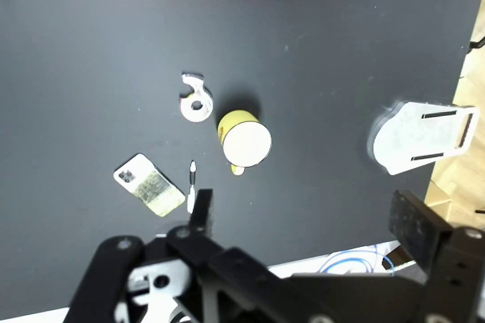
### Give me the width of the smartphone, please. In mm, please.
76 mm

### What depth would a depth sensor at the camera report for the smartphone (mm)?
691 mm

